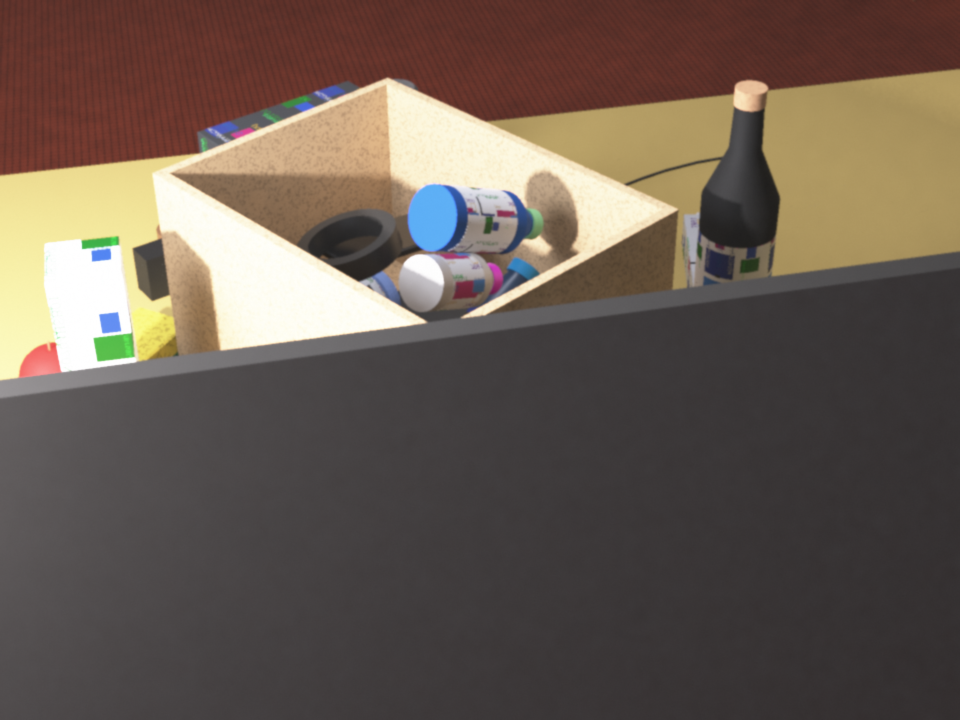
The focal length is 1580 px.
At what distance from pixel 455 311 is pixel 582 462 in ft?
1.87

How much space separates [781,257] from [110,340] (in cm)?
77.7

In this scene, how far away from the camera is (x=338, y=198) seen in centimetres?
168.7

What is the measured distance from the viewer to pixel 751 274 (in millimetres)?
1541

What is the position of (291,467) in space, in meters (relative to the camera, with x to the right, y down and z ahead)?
(-0.124, 0.071, 1.040)

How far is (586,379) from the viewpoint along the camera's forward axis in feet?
3.46

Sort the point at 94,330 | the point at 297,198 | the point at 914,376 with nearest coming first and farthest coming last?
the point at 914,376
the point at 94,330
the point at 297,198

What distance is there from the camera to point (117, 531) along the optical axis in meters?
1.04

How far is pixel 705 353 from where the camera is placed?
3.496 feet

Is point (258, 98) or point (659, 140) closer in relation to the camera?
point (659, 140)

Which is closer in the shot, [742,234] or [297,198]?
[742,234]

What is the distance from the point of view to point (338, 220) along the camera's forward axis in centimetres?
156.0

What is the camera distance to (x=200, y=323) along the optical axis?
1.56 m

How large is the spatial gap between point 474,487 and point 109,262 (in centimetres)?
48.9

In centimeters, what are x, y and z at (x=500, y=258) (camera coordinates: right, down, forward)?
(2.1, -10.6, 164.9)

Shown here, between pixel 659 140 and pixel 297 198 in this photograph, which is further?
pixel 659 140

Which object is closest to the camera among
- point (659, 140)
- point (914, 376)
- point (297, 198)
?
point (914, 376)

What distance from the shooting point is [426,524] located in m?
1.09

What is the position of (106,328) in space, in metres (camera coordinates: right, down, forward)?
(-0.335, -0.028, 1.419)

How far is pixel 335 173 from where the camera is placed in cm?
166.8

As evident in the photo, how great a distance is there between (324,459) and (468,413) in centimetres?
10.0

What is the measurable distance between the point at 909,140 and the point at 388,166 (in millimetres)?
725

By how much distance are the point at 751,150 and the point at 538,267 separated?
25.3cm
